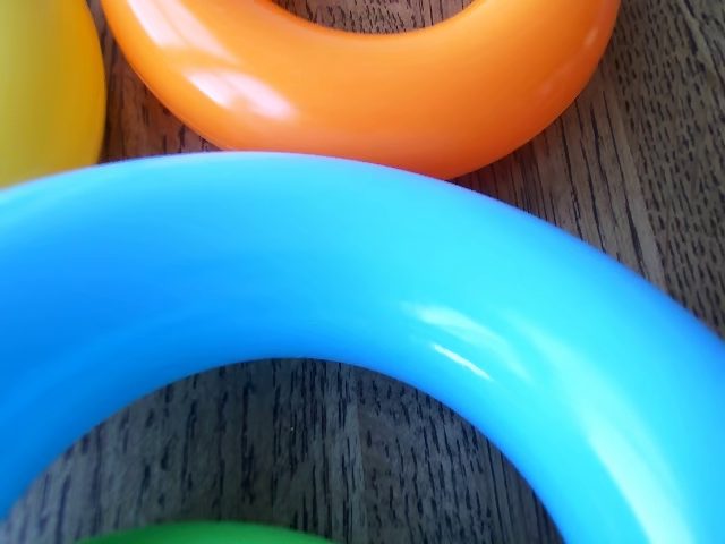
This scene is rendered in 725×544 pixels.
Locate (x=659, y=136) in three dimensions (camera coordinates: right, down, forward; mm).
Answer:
(57, -24, 113)

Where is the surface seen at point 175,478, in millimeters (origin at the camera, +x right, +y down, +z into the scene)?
(-26, 31, 86)

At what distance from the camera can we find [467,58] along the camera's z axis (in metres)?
0.087

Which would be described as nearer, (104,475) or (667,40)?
(104,475)

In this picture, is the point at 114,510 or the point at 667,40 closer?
the point at 114,510

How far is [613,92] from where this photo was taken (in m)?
0.115

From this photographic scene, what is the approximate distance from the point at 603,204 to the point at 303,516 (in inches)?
2.87

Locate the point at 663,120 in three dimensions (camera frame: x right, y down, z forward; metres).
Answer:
(0.058, -0.027, 0.114)

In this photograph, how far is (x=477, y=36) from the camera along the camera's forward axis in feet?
0.290

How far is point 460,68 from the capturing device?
0.086 metres

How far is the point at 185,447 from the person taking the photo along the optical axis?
0.287ft

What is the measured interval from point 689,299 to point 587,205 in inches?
0.91

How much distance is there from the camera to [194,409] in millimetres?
89

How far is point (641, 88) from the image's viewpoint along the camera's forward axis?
0.116 meters

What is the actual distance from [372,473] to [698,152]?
84 millimetres

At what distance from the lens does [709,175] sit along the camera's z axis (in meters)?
0.111

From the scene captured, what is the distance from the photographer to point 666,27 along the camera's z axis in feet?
0.398

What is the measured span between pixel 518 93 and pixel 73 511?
0.087m

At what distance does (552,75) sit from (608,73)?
0.034 metres
